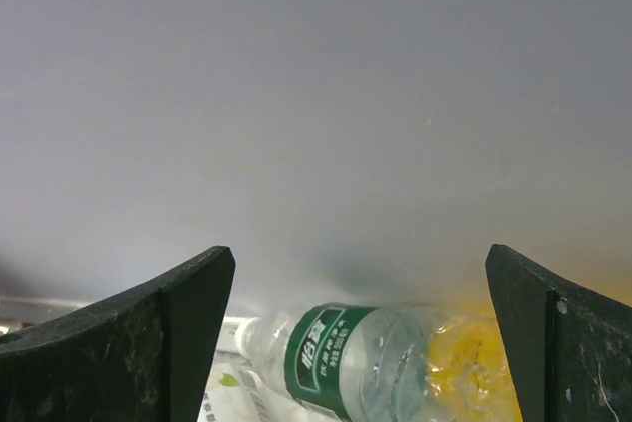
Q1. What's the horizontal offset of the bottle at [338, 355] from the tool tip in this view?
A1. Something like 0.5 inches to the left.

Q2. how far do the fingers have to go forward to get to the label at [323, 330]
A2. The label at [323, 330] is 0.6 inches ahead.

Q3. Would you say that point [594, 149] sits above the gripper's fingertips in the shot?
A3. Yes.

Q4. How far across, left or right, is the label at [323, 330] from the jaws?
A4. Around 0.9 inches to the left.

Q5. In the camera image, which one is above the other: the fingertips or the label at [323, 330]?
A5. The fingertips appear above the label at [323, 330] in the camera image.

